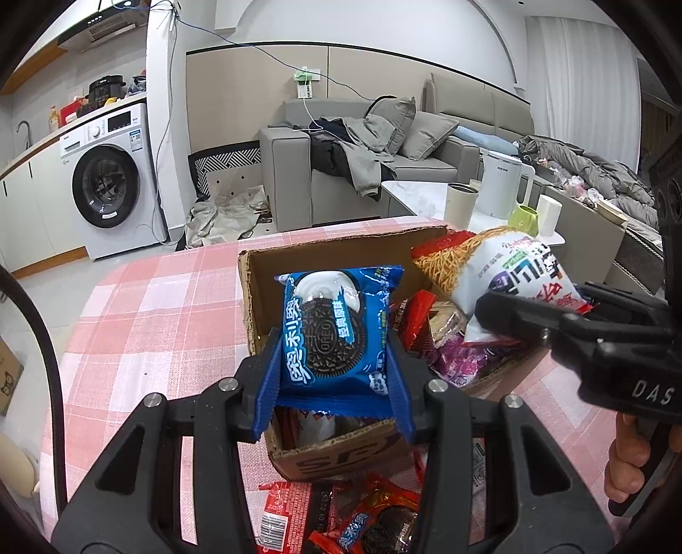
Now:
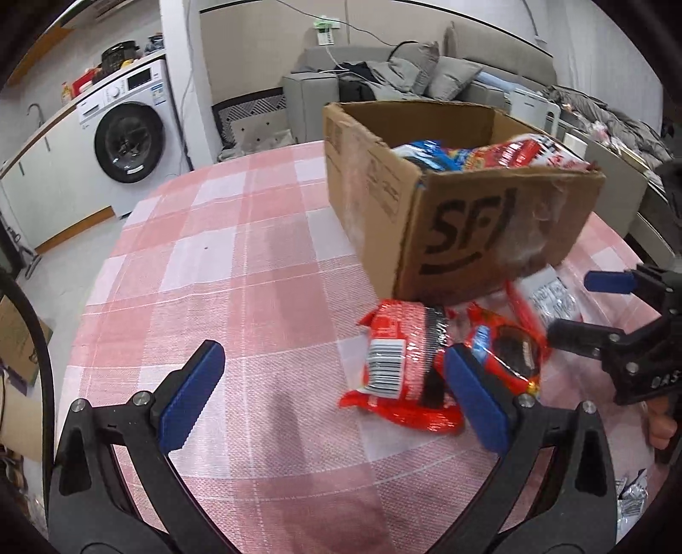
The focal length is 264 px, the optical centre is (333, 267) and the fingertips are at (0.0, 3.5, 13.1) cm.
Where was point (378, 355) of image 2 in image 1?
[267, 524]
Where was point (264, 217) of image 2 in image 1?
[196, 345]
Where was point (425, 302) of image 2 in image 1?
[315, 482]
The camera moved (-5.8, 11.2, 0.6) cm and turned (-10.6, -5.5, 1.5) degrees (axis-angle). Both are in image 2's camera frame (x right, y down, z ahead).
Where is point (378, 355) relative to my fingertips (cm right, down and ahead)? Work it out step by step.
Match in image 1: (267, 524)
Lens distortion: too large to triangulate
Depth by eye ≈ 13.4 cm
Right of the camera ≈ 2.4 cm
Down from the camera ≈ 4.7 cm
Offset = (right, down, depth) − fingertips = (2.4, 4.7, 13.4) − (0.0, 3.5, 13.1) = (2.4, 1.2, 0.3) cm
Is that point where the fingertips would close? maybe
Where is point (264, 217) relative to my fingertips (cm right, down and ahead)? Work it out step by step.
Match in image 1: (196, 345)
Lens distortion: too large to triangulate
Depth by eye ≈ 32.5 cm
Right of the camera ≈ -8.9 cm
Down from the camera ≈ -6.5 cm
Offset = (right, down, depth) − fingertips = (-8.9, -6.5, 32.5) − (0.0, 3.5, 13.1) = (-8.9, -10.0, 19.4) cm
Is that point where the fingertips would close? no
